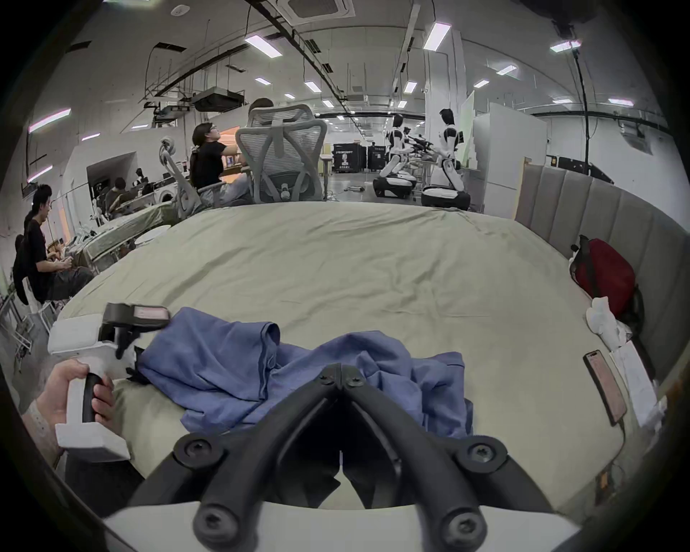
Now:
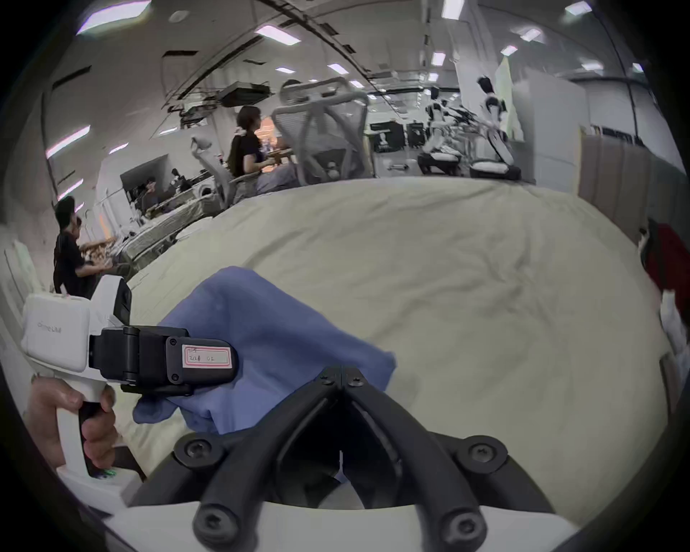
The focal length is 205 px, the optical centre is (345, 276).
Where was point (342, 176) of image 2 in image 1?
[293, 197]
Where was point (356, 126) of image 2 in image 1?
[311, 152]
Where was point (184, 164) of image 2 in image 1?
[149, 166]
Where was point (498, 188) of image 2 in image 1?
[432, 215]
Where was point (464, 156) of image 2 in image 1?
[419, 181]
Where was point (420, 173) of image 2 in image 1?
[374, 196]
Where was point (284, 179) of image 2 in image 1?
[242, 192]
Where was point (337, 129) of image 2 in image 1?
[294, 153]
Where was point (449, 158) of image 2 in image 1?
[403, 183]
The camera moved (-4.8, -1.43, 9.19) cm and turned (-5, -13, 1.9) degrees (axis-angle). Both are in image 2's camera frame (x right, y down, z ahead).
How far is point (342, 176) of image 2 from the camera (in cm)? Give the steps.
In image 1: (293, 197)
Lens distortion: too large to triangulate
Depth ≈ 107.0 cm
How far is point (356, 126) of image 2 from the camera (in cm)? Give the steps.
In image 1: (311, 152)
Lens distortion: too large to triangulate
Depth ≈ 88.1 cm
